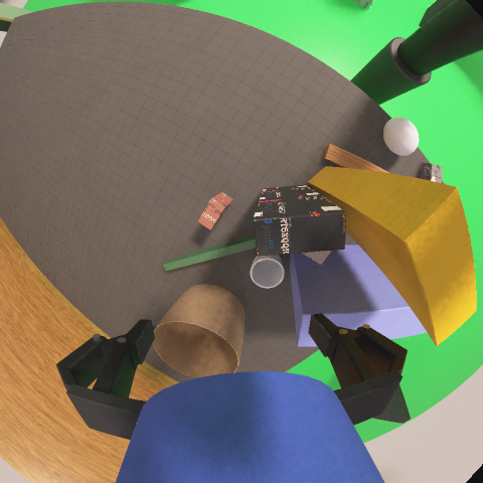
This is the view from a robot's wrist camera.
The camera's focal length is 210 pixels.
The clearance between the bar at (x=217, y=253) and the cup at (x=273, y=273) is 9 mm.
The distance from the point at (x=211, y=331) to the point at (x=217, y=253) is 196 mm.
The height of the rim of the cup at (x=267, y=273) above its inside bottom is 44 mm.
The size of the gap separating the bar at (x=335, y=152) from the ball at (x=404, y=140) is 31 mm.
